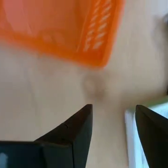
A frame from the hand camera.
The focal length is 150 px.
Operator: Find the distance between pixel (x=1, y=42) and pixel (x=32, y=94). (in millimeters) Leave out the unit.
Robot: 53
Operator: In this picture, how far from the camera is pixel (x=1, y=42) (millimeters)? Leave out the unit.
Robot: 137
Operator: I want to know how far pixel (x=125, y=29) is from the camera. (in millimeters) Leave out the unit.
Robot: 161
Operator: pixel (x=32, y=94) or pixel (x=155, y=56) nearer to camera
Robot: pixel (x=32, y=94)
